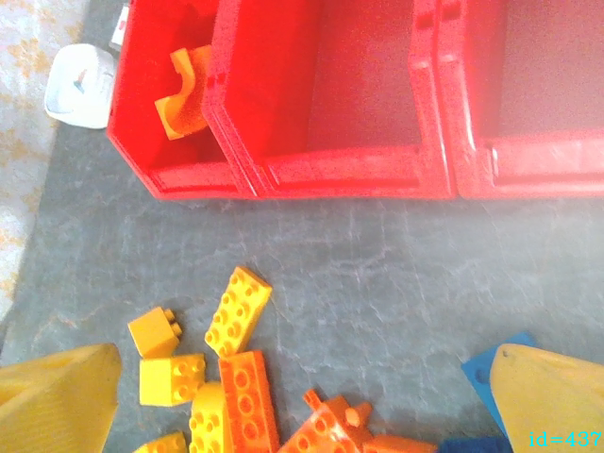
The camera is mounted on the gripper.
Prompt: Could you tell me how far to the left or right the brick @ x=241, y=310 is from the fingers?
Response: Left 4.6 centimeters

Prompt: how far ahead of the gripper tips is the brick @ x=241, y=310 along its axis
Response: 13.9 centimeters

